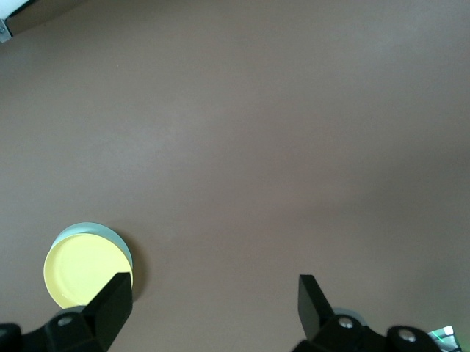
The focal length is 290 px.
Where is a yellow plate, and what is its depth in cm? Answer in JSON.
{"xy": [82, 263], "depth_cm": 60.4}
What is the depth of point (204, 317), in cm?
61.1
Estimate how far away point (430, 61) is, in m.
0.512
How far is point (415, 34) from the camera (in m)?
0.508
